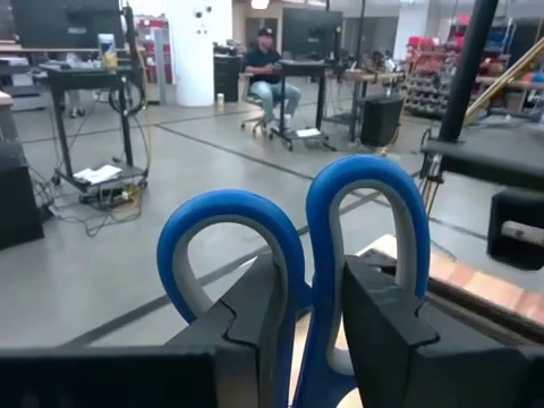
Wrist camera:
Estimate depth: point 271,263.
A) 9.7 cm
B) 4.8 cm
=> A
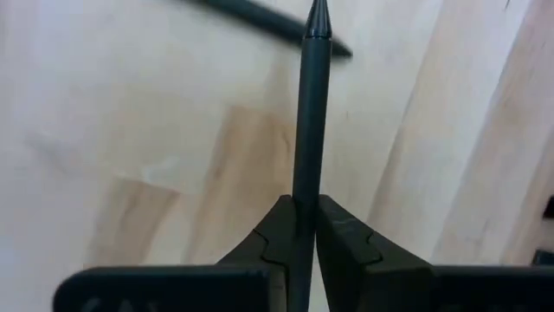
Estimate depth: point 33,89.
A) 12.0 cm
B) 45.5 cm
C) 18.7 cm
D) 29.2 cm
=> A
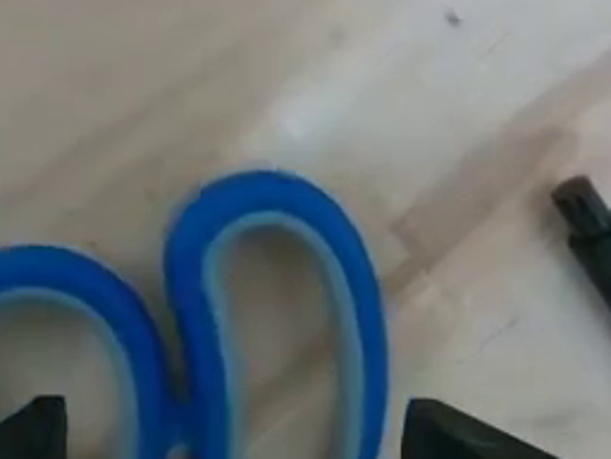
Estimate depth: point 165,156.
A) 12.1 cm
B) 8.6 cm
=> A
